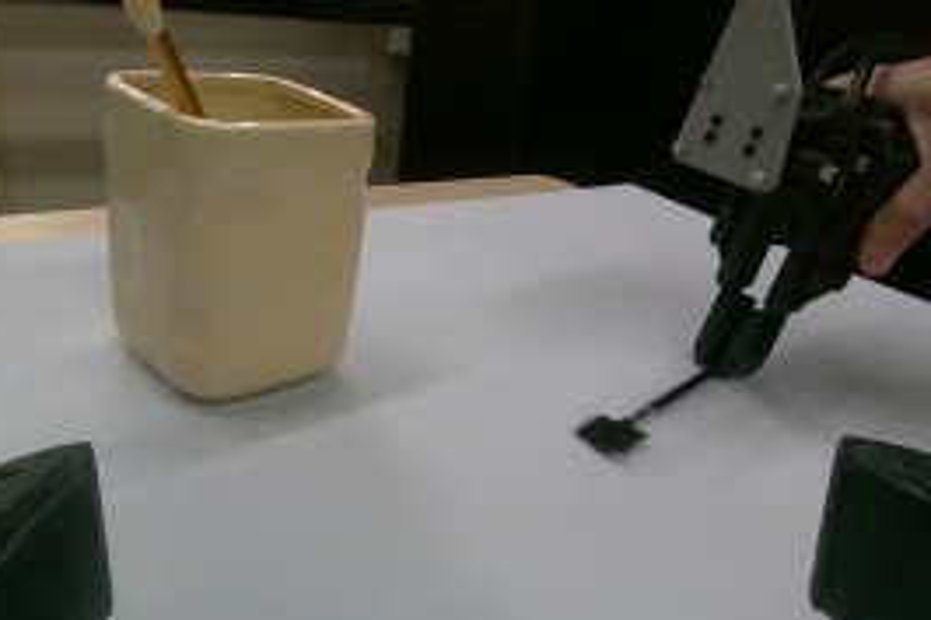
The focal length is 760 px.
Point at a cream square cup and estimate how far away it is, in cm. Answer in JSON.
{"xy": [239, 183], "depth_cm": 25.4}
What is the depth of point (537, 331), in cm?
41.0
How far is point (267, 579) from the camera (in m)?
0.23
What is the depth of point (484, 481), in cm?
29.0
